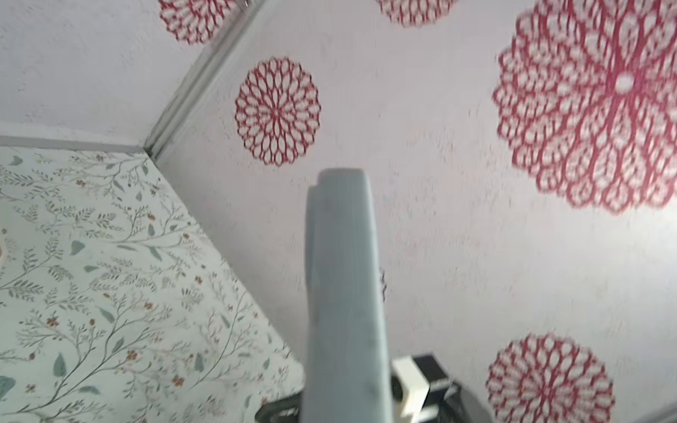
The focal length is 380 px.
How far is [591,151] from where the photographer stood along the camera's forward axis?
2.087ft

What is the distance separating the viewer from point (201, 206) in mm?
923

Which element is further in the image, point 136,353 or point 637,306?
point 637,306

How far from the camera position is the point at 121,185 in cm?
74.6

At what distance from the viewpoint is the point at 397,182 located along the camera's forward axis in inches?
29.72

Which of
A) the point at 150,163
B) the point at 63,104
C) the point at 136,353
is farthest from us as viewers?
the point at 150,163

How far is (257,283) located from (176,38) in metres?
0.504

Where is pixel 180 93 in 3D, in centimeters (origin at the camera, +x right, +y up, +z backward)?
(-35.5, 24.4, -87.7)

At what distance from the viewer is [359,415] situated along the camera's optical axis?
0.197ft

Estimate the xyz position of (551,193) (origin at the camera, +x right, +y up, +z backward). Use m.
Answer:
(0.365, 0.026, -0.661)

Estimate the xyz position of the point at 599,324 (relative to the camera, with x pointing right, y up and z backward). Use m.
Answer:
(0.451, -0.185, -0.648)

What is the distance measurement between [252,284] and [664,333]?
793 mm

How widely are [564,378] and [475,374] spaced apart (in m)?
0.154

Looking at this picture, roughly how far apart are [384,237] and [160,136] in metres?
0.571

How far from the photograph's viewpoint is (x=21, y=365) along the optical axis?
427mm

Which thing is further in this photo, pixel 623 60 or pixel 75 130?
pixel 75 130

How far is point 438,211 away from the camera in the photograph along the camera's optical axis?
730 mm

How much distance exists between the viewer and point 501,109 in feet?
2.229

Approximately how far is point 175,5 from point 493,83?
0.580m

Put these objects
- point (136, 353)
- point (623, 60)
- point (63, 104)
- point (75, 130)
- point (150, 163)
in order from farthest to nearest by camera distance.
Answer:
1. point (150, 163)
2. point (75, 130)
3. point (63, 104)
4. point (623, 60)
5. point (136, 353)

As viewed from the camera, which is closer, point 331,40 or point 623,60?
point 623,60

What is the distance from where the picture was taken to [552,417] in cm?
68.4

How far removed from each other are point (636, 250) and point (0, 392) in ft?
2.923
